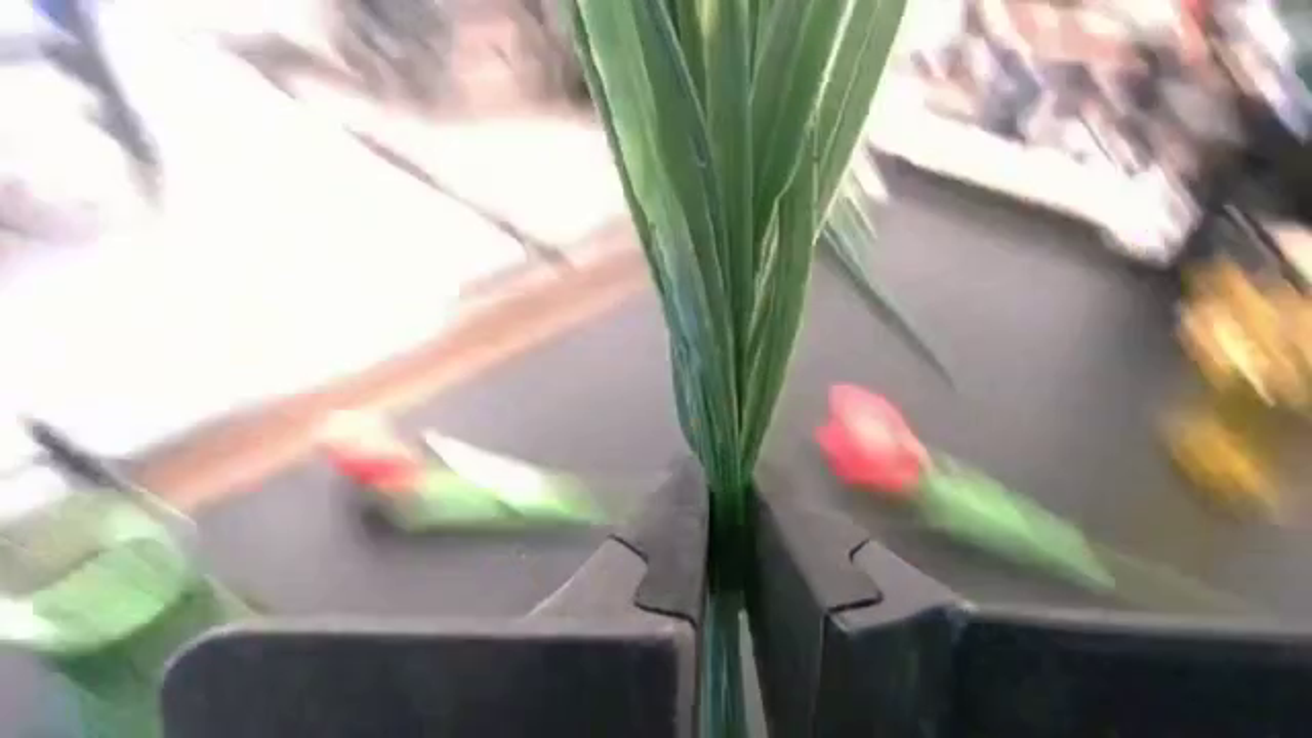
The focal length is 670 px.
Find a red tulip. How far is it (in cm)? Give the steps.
Location: (872, 447)
Edge pixels: (827, 426), (927, 459)
Span in pixels = sqrt((927 - 827)^2 + (459 - 426)^2) = 105 px
True span: about 6.7 cm
Depth = focal length * true span / span in pixels = 670 * 6.7 / 105 = 42.8 cm
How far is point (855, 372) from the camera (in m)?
0.51
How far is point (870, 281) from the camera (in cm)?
61.7
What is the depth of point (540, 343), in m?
0.51
